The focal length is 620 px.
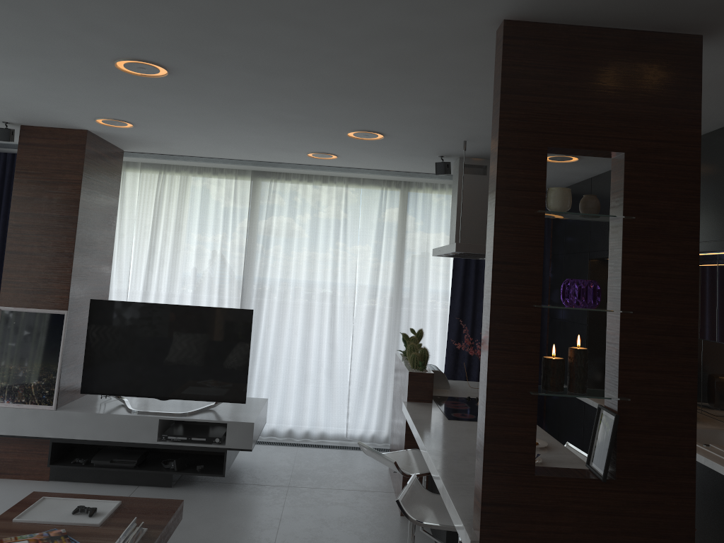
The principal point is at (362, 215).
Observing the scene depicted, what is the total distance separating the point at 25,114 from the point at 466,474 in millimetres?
3687

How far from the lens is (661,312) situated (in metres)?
2.16

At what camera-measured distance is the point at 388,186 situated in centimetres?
625

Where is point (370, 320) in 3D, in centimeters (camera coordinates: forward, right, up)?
(603, 9, -101)

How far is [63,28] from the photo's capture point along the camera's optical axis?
2.62 meters

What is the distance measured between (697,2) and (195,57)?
2043 mm

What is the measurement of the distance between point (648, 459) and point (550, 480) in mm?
344

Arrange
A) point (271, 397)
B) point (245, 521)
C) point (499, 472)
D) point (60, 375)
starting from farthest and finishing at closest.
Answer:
point (271, 397), point (60, 375), point (245, 521), point (499, 472)

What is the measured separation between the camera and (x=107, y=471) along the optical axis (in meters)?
4.46

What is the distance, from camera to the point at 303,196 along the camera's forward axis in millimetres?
6165

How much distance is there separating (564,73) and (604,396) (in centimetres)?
113

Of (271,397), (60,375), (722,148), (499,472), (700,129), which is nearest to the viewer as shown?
(499,472)

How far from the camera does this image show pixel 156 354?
4.70m

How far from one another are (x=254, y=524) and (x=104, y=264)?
248 cm

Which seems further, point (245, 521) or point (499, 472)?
point (245, 521)

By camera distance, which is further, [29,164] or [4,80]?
[29,164]

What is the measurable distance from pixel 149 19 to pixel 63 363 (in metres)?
3.08

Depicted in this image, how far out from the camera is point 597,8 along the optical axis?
210 centimetres

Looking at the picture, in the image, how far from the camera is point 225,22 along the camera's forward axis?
2.44 meters

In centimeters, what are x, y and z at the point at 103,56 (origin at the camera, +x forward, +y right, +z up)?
(296, -122, 75)

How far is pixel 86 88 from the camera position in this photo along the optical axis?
3541 millimetres

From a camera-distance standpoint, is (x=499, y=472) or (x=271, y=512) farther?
(x=271, y=512)

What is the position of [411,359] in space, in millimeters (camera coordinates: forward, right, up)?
(4452, 350, -1025)
